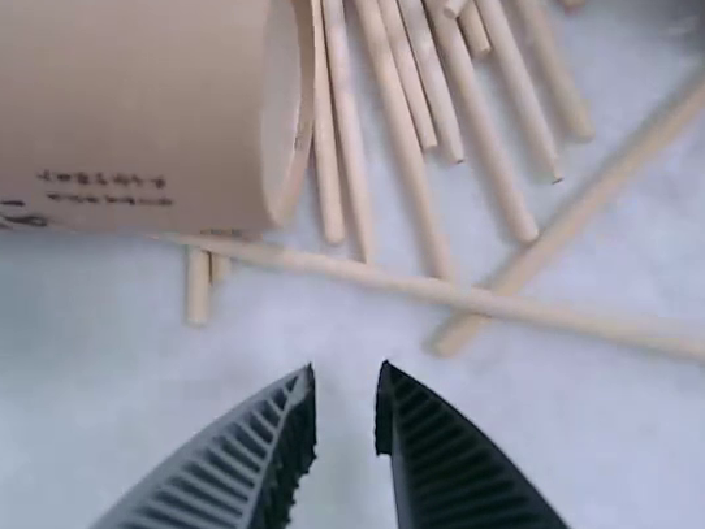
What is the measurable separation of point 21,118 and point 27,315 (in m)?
0.090

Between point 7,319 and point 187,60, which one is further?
point 7,319

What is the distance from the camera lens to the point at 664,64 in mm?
179

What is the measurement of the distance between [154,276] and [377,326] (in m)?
0.071

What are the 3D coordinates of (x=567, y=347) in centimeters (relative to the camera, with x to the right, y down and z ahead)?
(6.1, 2.4, 17.2)

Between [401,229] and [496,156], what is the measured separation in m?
0.035

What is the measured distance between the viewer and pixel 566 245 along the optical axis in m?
0.173

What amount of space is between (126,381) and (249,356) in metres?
0.038

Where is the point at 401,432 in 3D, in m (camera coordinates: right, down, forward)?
(0.009, 0.032, 0.113)

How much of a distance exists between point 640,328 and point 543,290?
2.8 cm

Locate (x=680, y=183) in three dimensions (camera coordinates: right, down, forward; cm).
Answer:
(9.3, -2.3, 17.3)

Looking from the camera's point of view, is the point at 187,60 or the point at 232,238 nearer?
the point at 187,60

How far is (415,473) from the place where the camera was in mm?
101

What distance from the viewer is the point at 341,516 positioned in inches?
6.74

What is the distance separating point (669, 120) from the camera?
17.4 cm

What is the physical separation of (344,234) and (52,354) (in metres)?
0.097

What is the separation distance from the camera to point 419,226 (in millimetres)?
180

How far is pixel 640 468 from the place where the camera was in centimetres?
16.7

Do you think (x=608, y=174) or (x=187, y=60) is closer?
(x=187, y=60)

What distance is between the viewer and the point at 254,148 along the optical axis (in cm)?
12.0

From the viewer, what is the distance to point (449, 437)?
0.110m
